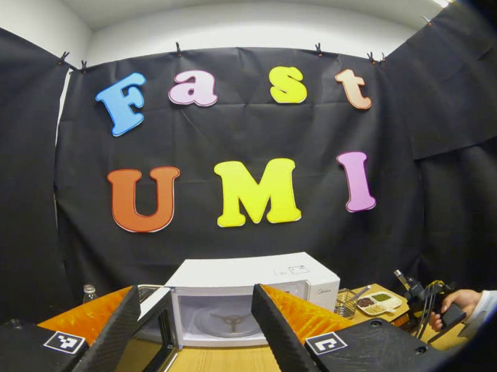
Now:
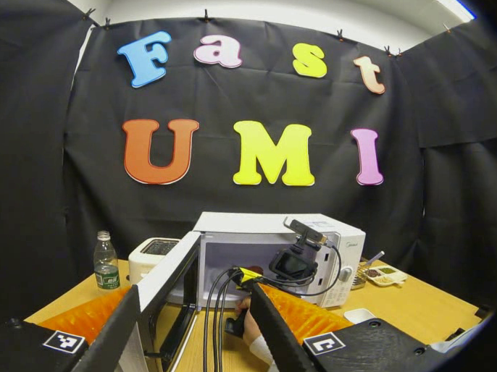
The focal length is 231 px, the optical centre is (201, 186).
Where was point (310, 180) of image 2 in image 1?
[296, 215]
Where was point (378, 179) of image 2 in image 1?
[370, 203]
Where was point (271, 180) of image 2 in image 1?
[255, 220]
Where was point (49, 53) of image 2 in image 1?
[30, 107]
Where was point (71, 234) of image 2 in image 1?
[71, 278]
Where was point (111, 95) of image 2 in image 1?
[94, 145]
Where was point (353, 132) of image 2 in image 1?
[340, 158]
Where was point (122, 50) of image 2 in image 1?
[99, 96]
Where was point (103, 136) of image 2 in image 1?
[91, 187]
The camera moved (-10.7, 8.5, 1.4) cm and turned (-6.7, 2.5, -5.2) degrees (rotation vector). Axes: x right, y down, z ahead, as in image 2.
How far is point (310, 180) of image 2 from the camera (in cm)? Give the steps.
Match in image 1: (296, 215)
Lens distortion: too large to triangulate
Depth by eye ≈ 85.6 cm
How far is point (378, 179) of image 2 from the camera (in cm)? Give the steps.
Match in image 1: (370, 203)
Lens distortion: too large to triangulate
Depth by eye ≈ 80.9 cm
